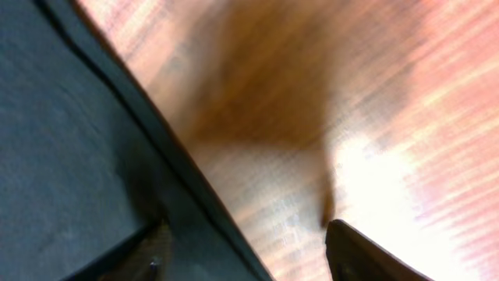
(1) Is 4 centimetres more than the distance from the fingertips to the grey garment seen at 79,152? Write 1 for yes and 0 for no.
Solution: 0
